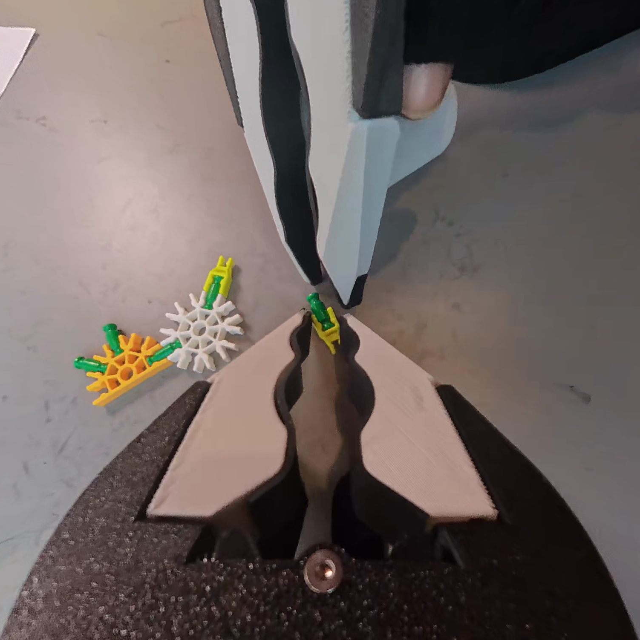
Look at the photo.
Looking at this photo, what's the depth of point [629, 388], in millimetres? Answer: 131 mm
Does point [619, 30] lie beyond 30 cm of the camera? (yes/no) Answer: no
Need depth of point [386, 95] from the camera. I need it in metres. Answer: 0.093 m
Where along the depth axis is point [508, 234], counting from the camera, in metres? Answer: 0.161 m
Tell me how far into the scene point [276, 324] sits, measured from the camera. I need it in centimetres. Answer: 16.1 cm
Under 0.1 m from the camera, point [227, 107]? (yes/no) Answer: no
